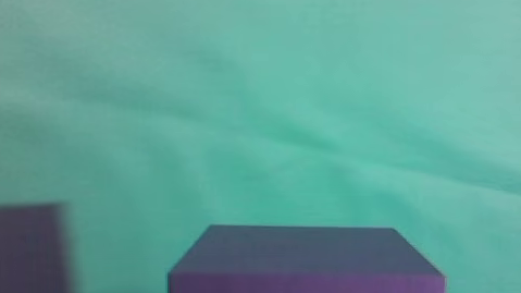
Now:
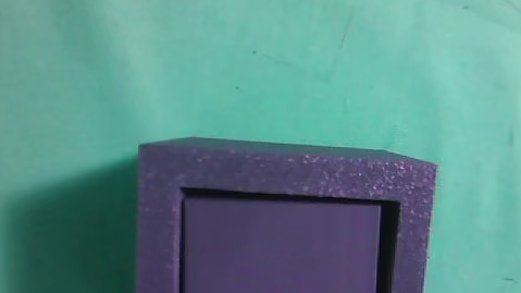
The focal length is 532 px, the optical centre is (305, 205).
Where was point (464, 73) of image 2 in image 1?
[151, 150]
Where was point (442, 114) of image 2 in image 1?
[140, 187]
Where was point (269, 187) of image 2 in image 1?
out of view
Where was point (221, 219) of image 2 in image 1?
out of view
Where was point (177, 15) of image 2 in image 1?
out of view
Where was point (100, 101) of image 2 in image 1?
out of view
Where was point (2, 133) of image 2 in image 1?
out of view
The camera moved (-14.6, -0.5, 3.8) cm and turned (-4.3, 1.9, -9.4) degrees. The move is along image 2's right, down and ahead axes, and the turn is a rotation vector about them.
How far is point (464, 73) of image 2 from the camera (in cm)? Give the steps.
Match in image 1: (151, 150)
Lens distortion: small
Without the rotation = (151, 150) rotated by (4.3, -1.9, 9.4) degrees = (144, 82)
Shift in x = 144 - 464 = -320 px
Pixels from centre = 144 - 305 = -161 px
Depth = (focal length * move right - pixels from centre * move ahead) / shift = (532 * (-14.6) - (-161) * 3.8) / (-320) = (-7767.2 - (-611.8)) / (-320) = -7155.4 / (-320) = 22.4 cm
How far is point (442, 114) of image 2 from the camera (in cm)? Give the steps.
Match in image 1: (140, 187)
Lens distortion: small
Without the rotation = (140, 187) rotated by (4.3, -1.9, 9.4) degrees = (128, 118)
Shift in x = 128 - 442 = -314 px
Pixels from centre = 128 - 305 = -177 px
Depth = (focal length * move right - pixels from centre * move ahead) / shift = (532 * (-14.6) - (-177) * 3.8) / (-314) = (-7767.2 - (-672.6)) / (-314) = -7094.6 / (-314) = 22.6 cm
